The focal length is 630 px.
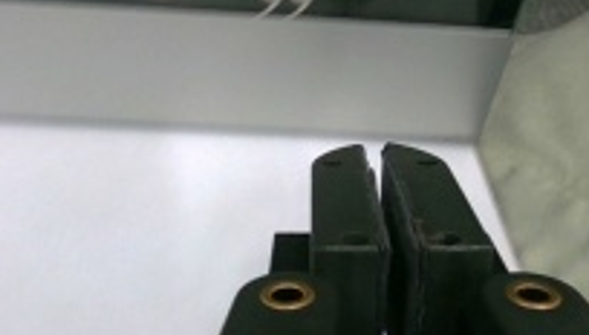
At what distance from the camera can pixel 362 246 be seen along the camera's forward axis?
0.267ft

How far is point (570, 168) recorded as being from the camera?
8.18 inches

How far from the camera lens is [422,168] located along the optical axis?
10.4 cm

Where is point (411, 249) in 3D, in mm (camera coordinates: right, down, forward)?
(16, 11, 83)

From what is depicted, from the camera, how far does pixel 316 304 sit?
73 mm

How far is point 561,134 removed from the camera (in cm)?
21.9

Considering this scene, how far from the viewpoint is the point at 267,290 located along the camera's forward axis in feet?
0.251

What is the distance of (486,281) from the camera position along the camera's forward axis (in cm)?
7.6

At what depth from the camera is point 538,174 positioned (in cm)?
21.0

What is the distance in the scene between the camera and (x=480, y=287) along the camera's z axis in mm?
76
